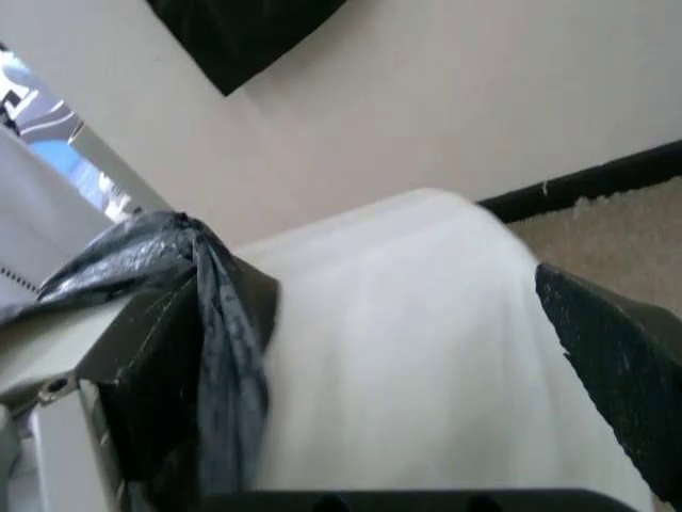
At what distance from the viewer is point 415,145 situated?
0.576 m

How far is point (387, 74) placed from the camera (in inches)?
19.85

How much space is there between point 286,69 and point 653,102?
19.82 inches

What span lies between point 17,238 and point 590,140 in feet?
4.965

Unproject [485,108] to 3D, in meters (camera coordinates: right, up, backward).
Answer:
(0.220, 0.165, -0.503)

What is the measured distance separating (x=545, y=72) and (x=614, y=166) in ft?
0.571

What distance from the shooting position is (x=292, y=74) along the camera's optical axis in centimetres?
53.9

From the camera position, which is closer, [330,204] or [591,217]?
[591,217]

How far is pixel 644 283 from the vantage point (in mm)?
466

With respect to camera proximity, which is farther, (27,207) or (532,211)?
(27,207)

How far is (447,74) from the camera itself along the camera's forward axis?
1.588 feet

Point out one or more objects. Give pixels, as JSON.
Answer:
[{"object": "trash bin", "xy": [404, 353]}]

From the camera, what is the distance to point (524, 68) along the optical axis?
453mm

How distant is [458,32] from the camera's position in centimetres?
44.3

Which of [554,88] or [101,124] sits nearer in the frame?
[554,88]

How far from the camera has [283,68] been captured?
1.763 feet

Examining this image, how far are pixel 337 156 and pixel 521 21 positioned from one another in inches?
12.56

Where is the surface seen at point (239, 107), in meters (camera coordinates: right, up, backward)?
(-0.168, 0.199, -0.605)
